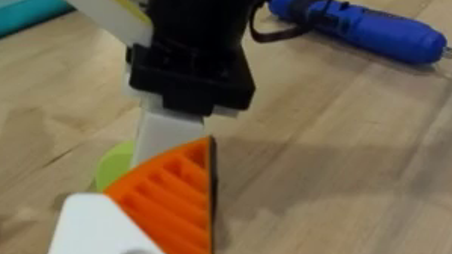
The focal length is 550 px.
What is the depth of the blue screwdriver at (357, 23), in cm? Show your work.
Actual span ≈ 4.5 cm
Endpoints: (351, 46), (362, 7)
Apparent span = √((362 - 351)² + (46 - 7)²) = 41 px
Distance = focal length × actual span / apparent span = 550 × 4.5 / 41 = 60.4 cm
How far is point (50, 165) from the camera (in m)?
0.427
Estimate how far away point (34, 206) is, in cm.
39.0
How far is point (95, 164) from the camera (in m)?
0.433
